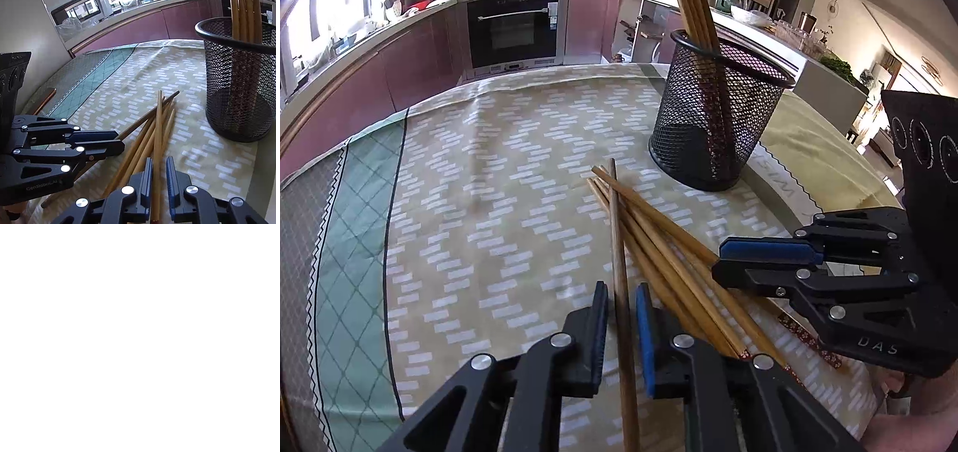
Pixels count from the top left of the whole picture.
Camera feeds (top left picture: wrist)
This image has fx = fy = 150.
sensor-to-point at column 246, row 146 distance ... 10.8 cm
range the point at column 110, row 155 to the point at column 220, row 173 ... 10.6 cm
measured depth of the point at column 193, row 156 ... 12.4 cm
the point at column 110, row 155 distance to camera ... 14.4 cm
